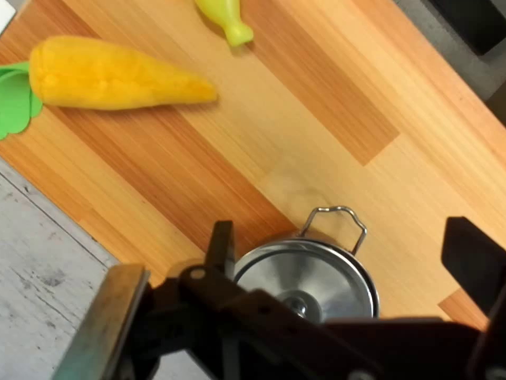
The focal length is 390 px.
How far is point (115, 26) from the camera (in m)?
0.244
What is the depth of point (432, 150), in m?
0.251
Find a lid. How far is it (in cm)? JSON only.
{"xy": [308, 272], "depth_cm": 24.6}
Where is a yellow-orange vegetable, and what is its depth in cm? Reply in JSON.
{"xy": [90, 73], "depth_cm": 21.7}
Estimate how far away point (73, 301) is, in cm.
22.2
